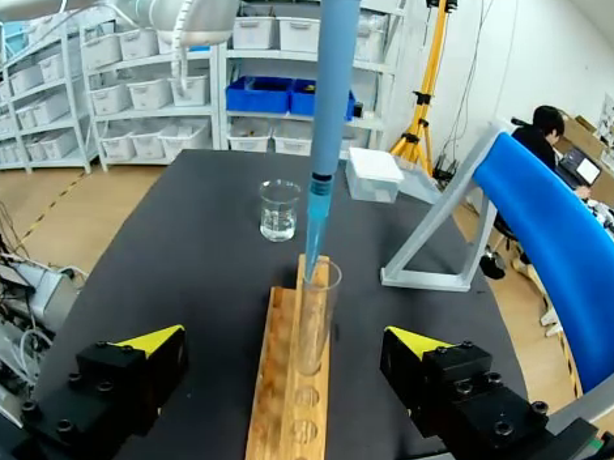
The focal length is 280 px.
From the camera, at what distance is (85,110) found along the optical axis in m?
1.754

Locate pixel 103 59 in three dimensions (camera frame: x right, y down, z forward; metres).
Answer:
(-1.439, -1.258, 1.299)

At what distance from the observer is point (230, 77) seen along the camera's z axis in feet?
5.733

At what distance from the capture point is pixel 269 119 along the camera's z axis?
6.748 feet

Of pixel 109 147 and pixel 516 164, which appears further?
pixel 109 147

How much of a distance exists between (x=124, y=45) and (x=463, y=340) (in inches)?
92.39

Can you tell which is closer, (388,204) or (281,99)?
(388,204)

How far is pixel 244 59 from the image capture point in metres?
1.911

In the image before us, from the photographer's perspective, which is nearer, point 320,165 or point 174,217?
point 320,165

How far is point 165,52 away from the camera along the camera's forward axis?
1.455 metres

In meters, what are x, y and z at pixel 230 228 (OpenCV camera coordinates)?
(-0.133, -0.004, 0.470)

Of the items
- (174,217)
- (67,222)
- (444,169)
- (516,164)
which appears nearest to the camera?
(516,164)

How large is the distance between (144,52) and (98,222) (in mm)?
1257

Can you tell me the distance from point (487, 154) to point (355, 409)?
1.056 ft

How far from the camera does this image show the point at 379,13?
131.1cm

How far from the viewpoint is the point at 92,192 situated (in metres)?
1.729

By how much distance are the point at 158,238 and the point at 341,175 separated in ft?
1.425

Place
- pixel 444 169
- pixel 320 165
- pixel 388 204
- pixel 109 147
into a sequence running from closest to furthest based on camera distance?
1. pixel 320 165
2. pixel 388 204
3. pixel 109 147
4. pixel 444 169

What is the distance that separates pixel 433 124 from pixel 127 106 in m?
2.640

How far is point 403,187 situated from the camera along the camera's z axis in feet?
1.858

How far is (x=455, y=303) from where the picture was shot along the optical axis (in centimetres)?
38.7

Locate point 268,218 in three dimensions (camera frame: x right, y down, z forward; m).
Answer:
(-0.060, -0.017, 0.426)

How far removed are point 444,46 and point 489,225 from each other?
2.229 m
